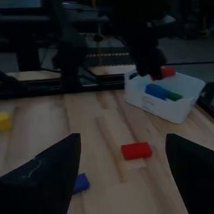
> Estimate depth: the spot at pixel (146, 102). I need it in inches.
That's 20.6 inches.
> Does the table located at (136, 150) lie beyond 40 inches of the camera? True or false?
False
> Estimate how far from the lens the small blue block located at (81, 182) is. I need it in inches.
13.0 inches.
